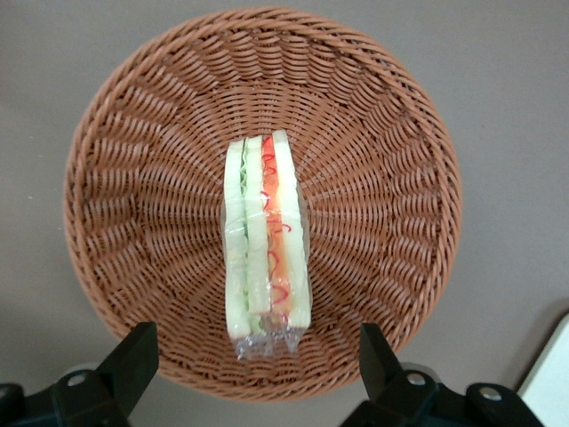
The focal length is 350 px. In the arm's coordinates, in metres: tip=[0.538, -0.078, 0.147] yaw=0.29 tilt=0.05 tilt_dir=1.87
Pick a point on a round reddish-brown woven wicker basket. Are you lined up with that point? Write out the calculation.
Round reddish-brown woven wicker basket: at (228, 76)
Spot straight below the gripper: (264, 308)
Offset right in the image ≈ -0.033 m
Offset up in the image ≈ 0.151 m
Image right, in the arm's axes = (cos(yaw), sin(yaw)) = (cos(0.29), sin(0.29)) = (0.958, 0.286)
Image up, in the arm's axes = (-sin(yaw), cos(yaw)) = (-0.286, 0.958)
Move = offset right × image right + offset up × image up = -0.033 × (0.958, 0.286) + 0.151 × (-0.286, 0.958) = (-0.075, 0.135) m
Target = tip + move = (0.538, -0.078) + (-0.075, 0.135) = (0.463, 0.057) m
Length of the move = √((-0.075)² + 0.135²) = 0.154 m
Lined up (within 0.02 m)? 0.154 ≥ 0.02, so no
